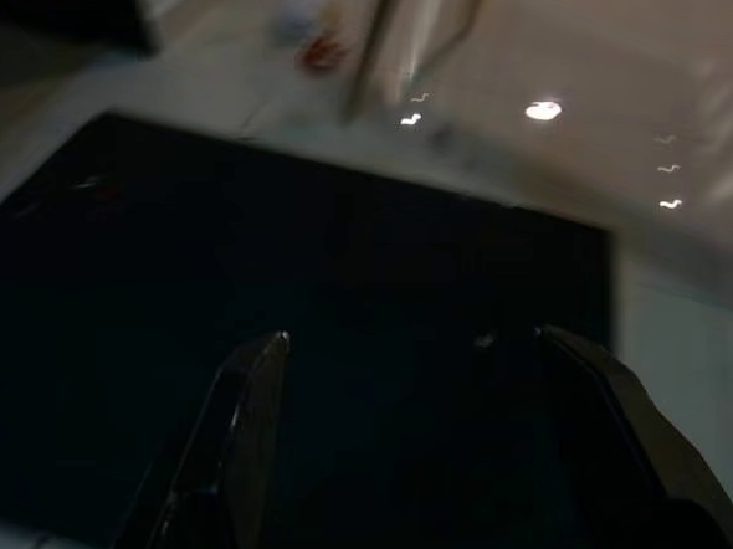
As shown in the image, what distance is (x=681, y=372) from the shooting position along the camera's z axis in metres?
0.841

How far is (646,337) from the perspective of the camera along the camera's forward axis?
87.1cm

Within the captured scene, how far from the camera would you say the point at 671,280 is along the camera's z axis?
37.30 inches

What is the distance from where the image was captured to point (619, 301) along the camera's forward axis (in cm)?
91.1

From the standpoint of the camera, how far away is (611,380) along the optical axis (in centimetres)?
8.3

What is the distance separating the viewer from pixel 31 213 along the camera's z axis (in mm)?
947

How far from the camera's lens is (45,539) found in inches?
26.42

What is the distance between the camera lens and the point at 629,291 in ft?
3.034
